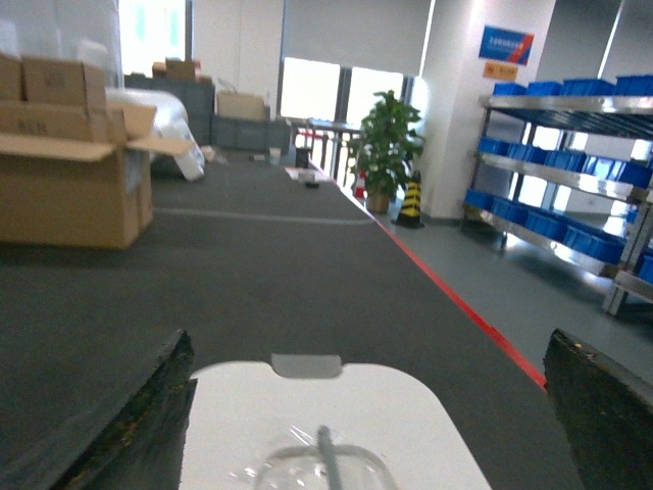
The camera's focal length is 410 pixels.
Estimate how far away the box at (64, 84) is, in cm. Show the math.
Physical span: about 10.0 cm
Opposite edges: (62, 104), (67, 60)
Span in the image = sqrt((67 - 62)^2 + (104 - 60)^2) = 44 px
Depth = focal length * physical span / span in the image = 410 * 10.0 / 44 = 93.2 cm
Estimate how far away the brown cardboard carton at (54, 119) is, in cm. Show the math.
Physical span: about 6.8 cm
Opposite edges: (52, 137), (56, 106)
Span in the image = sqrt((56 - 52)^2 + (137 - 106)^2) = 31 px
Depth = focal length * physical span / span in the image = 410 * 6.8 / 31 = 89.9 cm
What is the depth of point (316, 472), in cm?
27.4
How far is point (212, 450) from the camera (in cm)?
27.6
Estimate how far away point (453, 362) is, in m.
0.724
